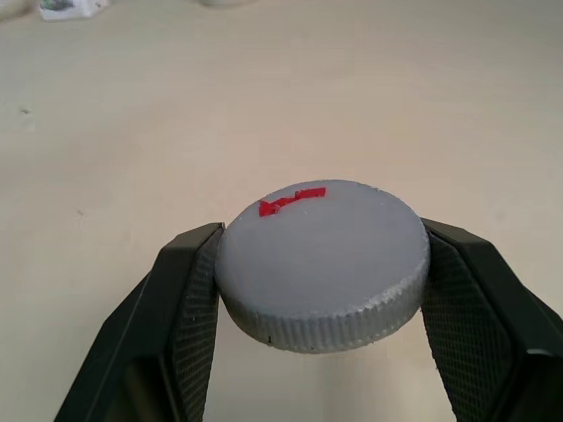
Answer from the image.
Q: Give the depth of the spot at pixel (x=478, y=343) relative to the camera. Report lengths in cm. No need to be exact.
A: I'd say 7 cm.
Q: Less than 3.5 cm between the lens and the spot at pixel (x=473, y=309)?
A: Nope.
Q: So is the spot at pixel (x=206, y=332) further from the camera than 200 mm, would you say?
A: Nope.
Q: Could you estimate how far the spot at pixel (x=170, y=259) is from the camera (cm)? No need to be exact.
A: It's 8 cm away.
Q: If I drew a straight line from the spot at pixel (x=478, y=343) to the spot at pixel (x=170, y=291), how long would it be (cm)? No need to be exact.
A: I'd say 5 cm.
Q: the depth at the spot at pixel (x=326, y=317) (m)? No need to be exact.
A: 0.07 m from the camera.
